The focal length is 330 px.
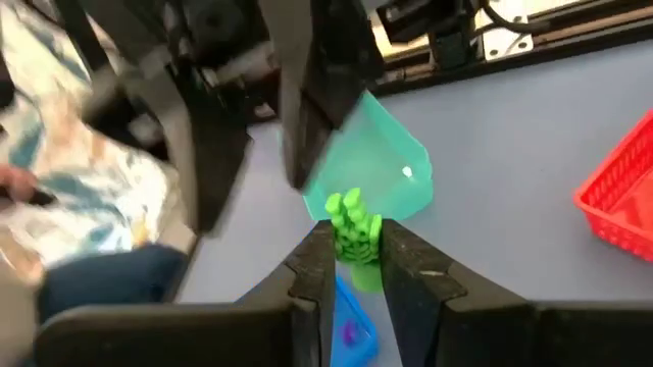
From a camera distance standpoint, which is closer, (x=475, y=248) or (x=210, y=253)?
(x=475, y=248)

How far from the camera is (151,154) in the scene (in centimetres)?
19.1

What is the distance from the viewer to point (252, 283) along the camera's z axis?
0.398 meters

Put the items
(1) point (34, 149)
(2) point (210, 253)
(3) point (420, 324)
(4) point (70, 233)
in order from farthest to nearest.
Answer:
(4) point (70, 233) → (1) point (34, 149) → (2) point (210, 253) → (3) point (420, 324)

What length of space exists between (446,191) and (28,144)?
6.800ft

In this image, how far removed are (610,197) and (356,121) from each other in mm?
297

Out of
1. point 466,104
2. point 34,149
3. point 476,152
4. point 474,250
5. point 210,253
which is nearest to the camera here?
point 474,250

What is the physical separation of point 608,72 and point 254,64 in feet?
1.240

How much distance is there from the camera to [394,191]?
1.026ft

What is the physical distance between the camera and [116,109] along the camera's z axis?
16.3cm

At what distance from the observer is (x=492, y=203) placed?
0.318 metres

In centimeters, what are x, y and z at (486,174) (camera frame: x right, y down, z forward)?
(16.6, -0.9, 33.7)

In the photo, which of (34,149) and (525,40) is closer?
(525,40)

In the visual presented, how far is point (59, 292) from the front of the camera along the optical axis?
0.753 metres

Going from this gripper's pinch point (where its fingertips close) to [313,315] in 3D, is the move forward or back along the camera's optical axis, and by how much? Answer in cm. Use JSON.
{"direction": "back", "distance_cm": 5.7}

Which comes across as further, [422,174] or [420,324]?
[422,174]

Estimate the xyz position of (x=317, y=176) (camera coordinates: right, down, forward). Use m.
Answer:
(-0.009, -0.009, 0.449)

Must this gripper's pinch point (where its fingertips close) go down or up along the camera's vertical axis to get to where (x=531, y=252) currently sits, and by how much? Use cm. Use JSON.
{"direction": "down", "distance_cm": 4.0}

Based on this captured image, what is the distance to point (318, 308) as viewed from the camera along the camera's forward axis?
0.057 m

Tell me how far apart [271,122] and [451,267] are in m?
0.540

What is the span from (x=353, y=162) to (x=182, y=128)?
32.4 centimetres

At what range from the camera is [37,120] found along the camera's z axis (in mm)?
1645

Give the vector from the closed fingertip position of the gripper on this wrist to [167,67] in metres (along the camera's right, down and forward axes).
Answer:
(-0.075, -0.066, 0.027)

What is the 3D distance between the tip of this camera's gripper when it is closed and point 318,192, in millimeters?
314

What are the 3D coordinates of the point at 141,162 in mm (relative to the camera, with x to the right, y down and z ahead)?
(-1130, -130, 2033)

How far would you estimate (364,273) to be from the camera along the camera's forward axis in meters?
0.110

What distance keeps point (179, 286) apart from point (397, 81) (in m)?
0.414
